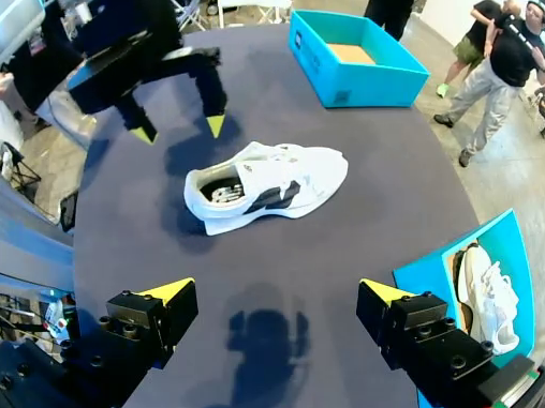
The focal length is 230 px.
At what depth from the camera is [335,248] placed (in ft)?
1.260

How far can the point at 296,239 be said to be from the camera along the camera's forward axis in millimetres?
388

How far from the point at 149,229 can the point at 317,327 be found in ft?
1.136

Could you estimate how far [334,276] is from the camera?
0.364 m

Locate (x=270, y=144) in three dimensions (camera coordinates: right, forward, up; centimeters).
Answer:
(-0.4, 46.7, 12.7)

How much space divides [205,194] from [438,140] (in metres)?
0.635

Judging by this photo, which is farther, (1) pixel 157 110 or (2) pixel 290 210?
(1) pixel 157 110

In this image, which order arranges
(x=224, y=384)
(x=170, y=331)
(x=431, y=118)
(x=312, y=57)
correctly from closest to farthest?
(x=170, y=331)
(x=224, y=384)
(x=312, y=57)
(x=431, y=118)

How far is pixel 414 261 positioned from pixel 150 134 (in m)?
0.498

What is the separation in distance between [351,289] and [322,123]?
1.207 feet

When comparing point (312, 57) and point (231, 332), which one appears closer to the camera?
point (231, 332)

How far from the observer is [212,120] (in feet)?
0.721

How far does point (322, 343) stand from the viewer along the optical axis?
12.51 inches

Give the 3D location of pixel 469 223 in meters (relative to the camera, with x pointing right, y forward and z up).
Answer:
(0.501, 0.412, -0.052)

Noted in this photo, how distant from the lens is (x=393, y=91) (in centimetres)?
48.3

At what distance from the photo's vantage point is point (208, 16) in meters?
2.397

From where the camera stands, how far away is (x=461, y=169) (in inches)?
57.66

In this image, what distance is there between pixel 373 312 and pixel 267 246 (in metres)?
0.296

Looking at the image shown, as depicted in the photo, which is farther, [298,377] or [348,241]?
[348,241]

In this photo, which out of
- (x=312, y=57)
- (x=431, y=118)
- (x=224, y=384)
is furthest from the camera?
(x=431, y=118)

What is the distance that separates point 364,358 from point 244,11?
389.7 cm

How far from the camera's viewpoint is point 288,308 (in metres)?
0.341

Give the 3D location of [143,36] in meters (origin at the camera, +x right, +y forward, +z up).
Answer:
(-0.086, 0.100, 0.109)
